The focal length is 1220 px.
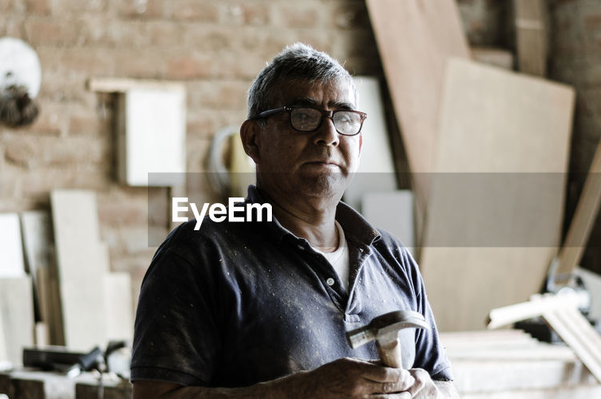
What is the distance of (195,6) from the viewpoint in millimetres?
5707

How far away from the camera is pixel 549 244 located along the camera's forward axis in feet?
19.9

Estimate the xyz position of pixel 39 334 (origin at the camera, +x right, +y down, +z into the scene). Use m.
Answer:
(-1.11, 0.58, 5.18)

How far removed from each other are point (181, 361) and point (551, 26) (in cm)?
494

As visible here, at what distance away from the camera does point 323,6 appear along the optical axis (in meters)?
5.97

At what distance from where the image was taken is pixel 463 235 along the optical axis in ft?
19.1

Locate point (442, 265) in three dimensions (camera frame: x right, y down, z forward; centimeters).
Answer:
(67, 31, 574)

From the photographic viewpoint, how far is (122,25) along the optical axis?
5.57 meters

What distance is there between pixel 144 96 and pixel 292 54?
346 centimetres

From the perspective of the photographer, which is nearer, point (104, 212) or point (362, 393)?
point (362, 393)

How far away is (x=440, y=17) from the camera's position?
6047mm

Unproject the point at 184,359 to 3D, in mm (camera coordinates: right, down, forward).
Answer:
(-184, 252, 1921)

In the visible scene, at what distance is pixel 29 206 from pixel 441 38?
2168 millimetres

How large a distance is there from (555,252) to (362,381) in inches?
174

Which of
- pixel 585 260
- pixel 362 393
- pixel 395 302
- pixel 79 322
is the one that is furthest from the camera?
pixel 585 260

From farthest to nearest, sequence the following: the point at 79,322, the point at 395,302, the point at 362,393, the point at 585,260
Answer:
the point at 585,260 → the point at 79,322 → the point at 395,302 → the point at 362,393

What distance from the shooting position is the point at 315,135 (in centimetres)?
207

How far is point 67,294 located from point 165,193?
2.21 ft

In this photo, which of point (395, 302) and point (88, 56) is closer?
point (395, 302)

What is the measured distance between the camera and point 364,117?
7.07ft

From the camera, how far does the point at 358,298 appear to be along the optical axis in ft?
6.92

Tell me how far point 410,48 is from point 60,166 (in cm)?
179

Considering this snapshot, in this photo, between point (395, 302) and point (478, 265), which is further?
point (478, 265)
